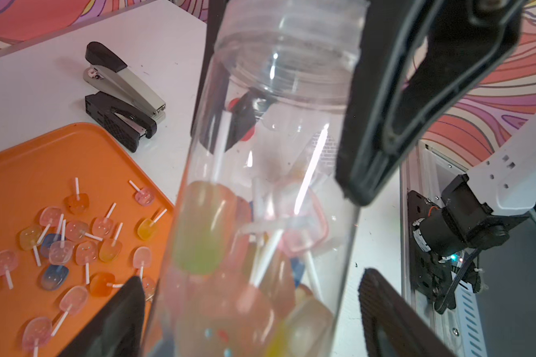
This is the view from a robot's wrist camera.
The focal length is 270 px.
Q1. If someone blew on the stapler from the side facing away from the middle of the photo, which way would it drift in the image, left or right?
A1. right

Q2. Drag the stapler horizontally toward the nearest side edge of the frame. Which of its sides is at the front, left or right?
A2. left

